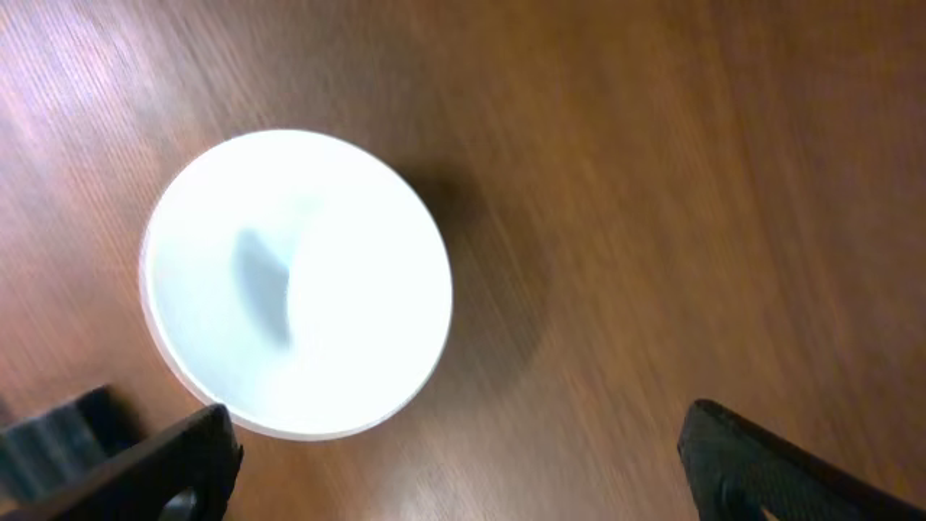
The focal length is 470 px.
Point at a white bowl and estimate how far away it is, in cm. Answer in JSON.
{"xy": [294, 272], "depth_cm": 22.2}
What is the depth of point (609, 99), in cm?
20.3
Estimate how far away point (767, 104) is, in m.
0.200
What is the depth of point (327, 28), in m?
0.204
